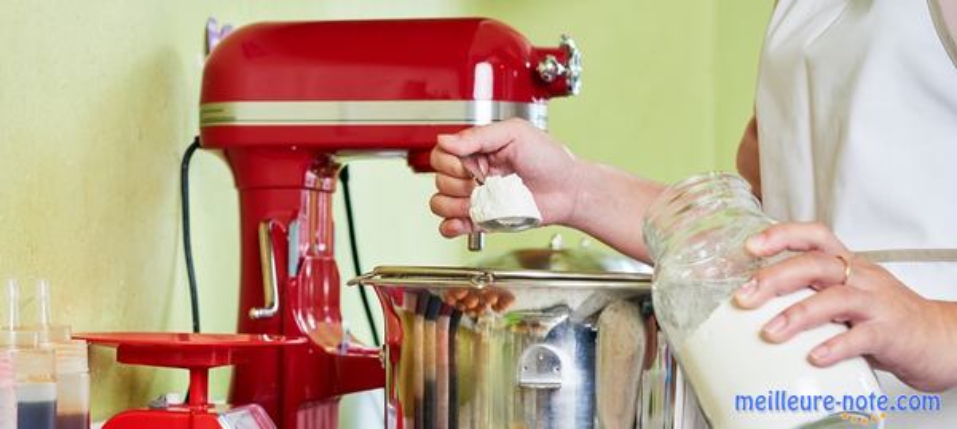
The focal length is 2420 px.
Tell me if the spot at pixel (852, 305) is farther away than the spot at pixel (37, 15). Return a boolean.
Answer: false
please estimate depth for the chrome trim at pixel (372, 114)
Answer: 229 cm
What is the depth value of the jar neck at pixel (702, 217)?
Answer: 176 cm
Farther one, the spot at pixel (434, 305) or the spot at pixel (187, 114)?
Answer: the spot at pixel (187, 114)
